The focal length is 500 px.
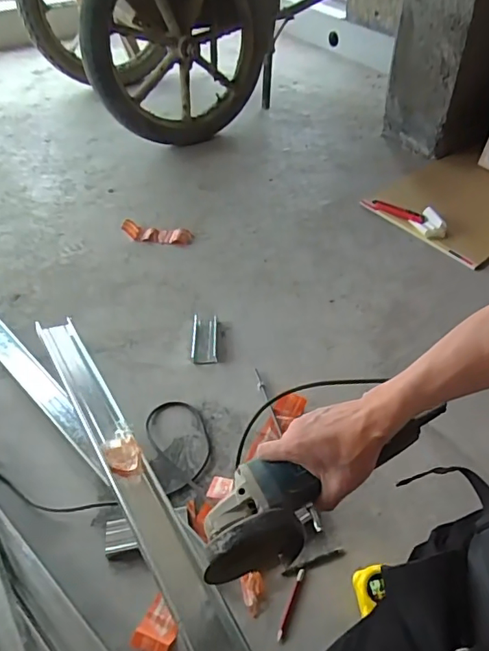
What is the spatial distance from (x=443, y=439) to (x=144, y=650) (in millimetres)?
542

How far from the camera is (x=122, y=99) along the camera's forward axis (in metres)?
1.40

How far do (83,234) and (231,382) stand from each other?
587mm

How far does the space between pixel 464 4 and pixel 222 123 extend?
77.4 centimetres

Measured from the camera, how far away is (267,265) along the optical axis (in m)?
1.21

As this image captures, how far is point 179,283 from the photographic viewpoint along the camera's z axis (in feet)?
3.83

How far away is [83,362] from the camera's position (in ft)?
2.50

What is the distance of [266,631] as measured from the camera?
678mm

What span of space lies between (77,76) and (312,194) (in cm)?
98.6

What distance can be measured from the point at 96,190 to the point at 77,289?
37.7 centimetres

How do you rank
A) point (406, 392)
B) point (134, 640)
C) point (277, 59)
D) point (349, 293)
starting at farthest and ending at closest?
1. point (277, 59)
2. point (349, 293)
3. point (134, 640)
4. point (406, 392)

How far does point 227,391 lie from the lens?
946 millimetres

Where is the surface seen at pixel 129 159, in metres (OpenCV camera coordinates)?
(-0.346, -0.505, 1.556)

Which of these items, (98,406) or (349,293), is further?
(349,293)

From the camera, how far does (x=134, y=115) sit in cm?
144.0

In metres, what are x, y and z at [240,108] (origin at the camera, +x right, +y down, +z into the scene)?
(-0.011, -0.735, 1.693)

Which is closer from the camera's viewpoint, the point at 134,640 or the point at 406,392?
the point at 406,392

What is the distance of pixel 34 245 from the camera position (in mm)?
1248

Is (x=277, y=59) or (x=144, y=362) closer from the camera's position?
(x=144, y=362)

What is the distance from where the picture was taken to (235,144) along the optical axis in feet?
5.17

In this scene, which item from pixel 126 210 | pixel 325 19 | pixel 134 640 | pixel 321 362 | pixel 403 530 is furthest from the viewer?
pixel 325 19

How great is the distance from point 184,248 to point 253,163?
43.3 cm

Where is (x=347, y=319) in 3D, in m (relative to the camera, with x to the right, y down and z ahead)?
(0.226, -0.014, 1.069)
